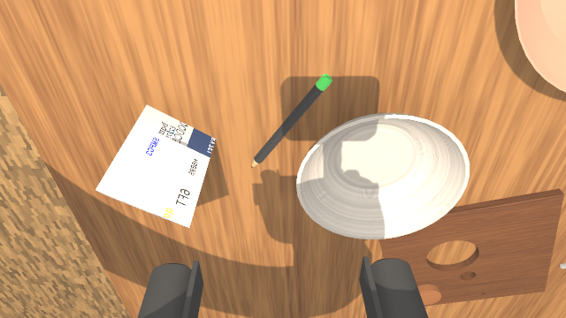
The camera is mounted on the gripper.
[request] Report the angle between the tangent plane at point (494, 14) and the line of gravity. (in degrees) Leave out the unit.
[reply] 90
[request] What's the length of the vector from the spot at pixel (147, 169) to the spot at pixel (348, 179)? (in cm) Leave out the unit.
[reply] 17
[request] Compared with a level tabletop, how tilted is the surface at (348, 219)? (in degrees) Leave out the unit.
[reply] 57
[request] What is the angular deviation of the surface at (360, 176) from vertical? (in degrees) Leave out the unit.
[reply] 90
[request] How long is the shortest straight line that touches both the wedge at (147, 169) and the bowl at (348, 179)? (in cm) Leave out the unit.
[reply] 7
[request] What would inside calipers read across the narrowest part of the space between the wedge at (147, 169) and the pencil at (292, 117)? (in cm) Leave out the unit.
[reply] 4
